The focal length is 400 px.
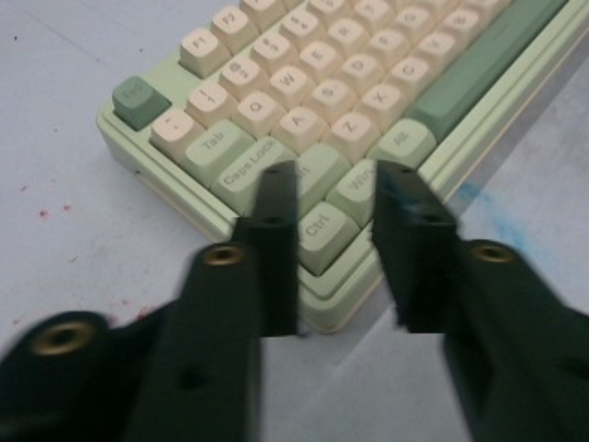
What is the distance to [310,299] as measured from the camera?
13.1 centimetres

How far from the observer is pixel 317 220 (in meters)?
0.135

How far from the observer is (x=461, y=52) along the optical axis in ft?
0.553

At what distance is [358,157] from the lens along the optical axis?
0.150 m

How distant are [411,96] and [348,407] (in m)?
0.119

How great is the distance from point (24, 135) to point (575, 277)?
0.912 feet

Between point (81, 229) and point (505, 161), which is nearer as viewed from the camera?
point (505, 161)

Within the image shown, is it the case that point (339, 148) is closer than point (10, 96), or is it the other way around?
point (339, 148)

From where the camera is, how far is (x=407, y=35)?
0.174m

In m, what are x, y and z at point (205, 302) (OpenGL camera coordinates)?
(-0.015, -0.014, -0.067)

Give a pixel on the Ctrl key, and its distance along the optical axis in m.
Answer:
(321,225), 0.134 m

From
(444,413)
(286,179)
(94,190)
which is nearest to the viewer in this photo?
(286,179)

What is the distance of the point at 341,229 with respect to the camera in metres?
0.132

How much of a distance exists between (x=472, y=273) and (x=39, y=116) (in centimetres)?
25.5

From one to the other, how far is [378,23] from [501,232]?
0.108 m

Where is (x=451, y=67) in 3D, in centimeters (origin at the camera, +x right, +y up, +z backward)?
(6.5, 6.4, -16.1)

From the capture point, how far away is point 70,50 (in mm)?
268

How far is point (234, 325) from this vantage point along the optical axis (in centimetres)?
6.2
